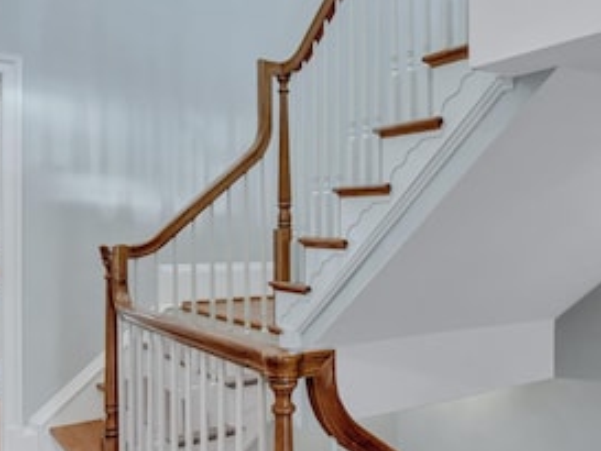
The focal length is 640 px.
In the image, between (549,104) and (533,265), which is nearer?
(549,104)

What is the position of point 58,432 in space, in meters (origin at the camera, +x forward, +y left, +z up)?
(3.28, 1.21, -1.04)

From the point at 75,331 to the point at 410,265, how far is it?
205 cm

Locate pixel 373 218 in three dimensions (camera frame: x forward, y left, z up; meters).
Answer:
(2.11, -0.24, 0.02)

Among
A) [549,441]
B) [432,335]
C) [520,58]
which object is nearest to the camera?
[520,58]

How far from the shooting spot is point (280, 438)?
56.8 inches

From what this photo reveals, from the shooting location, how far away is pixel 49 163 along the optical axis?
11.0 ft

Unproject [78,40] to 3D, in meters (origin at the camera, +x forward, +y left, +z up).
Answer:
(3.44, 1.18, 0.99)

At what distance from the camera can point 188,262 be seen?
3.67 meters

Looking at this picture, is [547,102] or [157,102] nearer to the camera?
[547,102]

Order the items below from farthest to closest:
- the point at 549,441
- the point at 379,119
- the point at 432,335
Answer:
the point at 549,441 > the point at 432,335 > the point at 379,119

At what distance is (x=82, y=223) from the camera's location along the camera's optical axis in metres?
3.47

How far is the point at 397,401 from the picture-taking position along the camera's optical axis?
9.06 ft

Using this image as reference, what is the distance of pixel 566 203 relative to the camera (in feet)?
7.37

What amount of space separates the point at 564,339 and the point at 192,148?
231cm

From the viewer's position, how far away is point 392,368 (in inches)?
108

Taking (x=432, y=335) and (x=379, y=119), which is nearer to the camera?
(x=379, y=119)

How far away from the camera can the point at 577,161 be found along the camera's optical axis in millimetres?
2008

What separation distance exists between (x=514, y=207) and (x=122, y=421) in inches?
62.4

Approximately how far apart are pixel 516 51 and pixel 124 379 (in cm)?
172

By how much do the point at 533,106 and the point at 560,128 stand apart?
20 centimetres

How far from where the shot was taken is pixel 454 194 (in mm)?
1903

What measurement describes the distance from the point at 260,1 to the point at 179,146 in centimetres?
111
